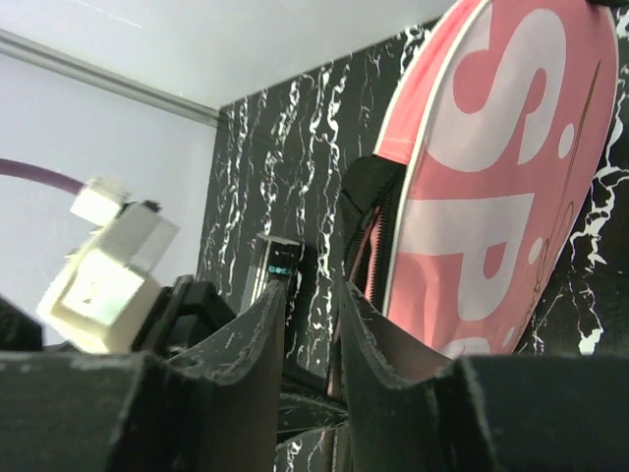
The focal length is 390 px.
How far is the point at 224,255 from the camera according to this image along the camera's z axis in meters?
0.754

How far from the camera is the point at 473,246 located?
0.199 meters

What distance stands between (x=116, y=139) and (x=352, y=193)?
0.723 meters

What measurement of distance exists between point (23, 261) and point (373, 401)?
797 mm

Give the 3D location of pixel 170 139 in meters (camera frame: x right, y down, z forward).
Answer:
(-0.315, -0.216, 0.817)

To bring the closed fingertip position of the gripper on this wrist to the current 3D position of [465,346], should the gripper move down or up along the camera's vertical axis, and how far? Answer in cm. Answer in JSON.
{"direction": "down", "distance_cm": 4.2}

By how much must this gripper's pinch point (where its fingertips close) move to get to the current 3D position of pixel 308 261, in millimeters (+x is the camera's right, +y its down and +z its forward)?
(-13, 11, 421)

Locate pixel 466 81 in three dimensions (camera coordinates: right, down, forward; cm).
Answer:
(6.4, -6.9, 16.5)

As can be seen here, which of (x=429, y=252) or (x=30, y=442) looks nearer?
(x=30, y=442)

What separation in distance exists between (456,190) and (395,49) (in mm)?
389

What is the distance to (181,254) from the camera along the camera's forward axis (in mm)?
841

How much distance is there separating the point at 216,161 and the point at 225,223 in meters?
0.154

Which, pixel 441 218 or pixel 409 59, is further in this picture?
pixel 409 59

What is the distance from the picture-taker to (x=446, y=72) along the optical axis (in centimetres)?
15.9

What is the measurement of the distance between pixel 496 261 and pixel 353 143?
352 mm

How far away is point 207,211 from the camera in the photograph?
83.1 cm

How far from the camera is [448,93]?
16.2 cm

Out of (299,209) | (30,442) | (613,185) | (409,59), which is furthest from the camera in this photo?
(299,209)

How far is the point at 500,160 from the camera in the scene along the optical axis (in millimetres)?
193

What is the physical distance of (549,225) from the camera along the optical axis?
25.0cm

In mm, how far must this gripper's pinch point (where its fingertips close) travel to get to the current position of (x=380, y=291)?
35

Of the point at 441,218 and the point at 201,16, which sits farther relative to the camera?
the point at 201,16

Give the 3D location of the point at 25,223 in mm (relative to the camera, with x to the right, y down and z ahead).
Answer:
(-511, -29, 663)

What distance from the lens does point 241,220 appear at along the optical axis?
72.2cm

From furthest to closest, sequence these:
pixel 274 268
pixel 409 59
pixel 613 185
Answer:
1. pixel 274 268
2. pixel 409 59
3. pixel 613 185

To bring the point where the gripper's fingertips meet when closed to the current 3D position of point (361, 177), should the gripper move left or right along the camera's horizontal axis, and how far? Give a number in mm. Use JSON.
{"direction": "right", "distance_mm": 22}

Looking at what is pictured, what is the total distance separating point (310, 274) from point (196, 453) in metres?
0.516
